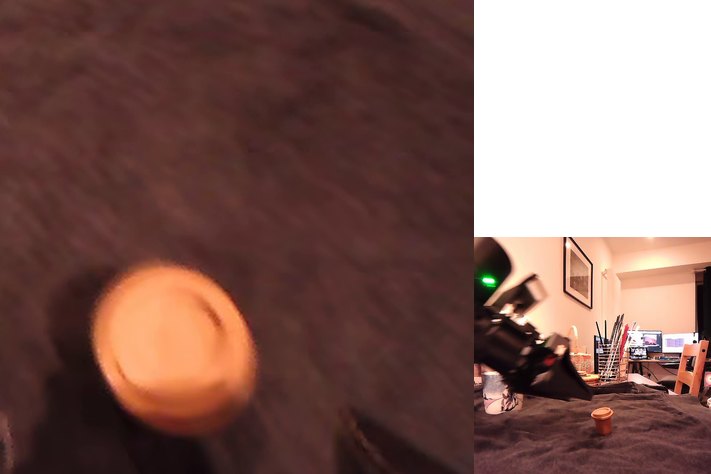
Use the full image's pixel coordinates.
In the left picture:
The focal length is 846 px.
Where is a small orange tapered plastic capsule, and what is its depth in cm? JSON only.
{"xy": [173, 343], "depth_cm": 16.6}
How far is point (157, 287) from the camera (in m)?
0.172
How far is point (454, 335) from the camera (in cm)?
21.0
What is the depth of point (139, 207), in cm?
21.7
